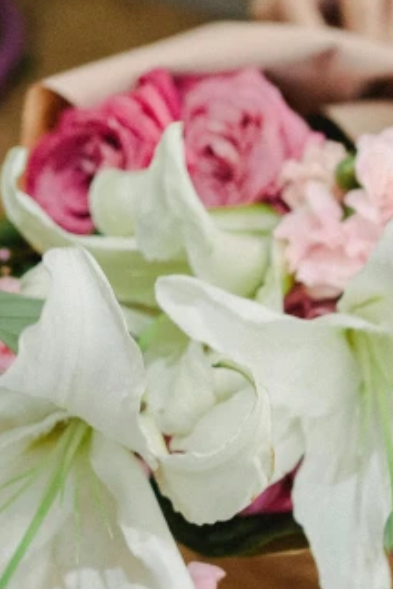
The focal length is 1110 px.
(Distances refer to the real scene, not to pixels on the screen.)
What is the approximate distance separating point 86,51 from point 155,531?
597mm

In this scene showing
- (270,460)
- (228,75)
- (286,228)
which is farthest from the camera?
(228,75)

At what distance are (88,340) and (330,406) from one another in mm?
116

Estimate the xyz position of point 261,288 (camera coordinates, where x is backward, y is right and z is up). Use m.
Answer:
(-0.45, 0.03, 0.00)

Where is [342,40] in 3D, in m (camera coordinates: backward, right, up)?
(-0.58, 0.08, 0.13)

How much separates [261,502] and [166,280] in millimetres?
121

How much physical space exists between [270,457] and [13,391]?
0.09 m

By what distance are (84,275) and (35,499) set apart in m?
0.11

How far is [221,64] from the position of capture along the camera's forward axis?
0.56 metres

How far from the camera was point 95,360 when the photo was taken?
13.8 inches

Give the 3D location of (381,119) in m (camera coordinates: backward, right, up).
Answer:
(-0.56, 0.09, 0.09)

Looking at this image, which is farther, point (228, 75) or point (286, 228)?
point (228, 75)

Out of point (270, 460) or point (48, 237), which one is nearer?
point (270, 460)

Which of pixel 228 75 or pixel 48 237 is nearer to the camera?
pixel 48 237

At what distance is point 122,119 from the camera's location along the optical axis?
49cm

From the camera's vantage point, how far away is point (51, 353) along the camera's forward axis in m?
0.35

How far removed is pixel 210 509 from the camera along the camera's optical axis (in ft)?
1.25

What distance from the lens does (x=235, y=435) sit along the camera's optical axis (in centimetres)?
36

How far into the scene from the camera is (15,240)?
0.54 m

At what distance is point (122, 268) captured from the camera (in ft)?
1.49

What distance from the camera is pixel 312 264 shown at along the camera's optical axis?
44 cm

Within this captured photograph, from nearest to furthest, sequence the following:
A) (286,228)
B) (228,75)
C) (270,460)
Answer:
1. (270,460)
2. (286,228)
3. (228,75)

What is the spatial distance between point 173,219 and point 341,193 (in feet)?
0.30
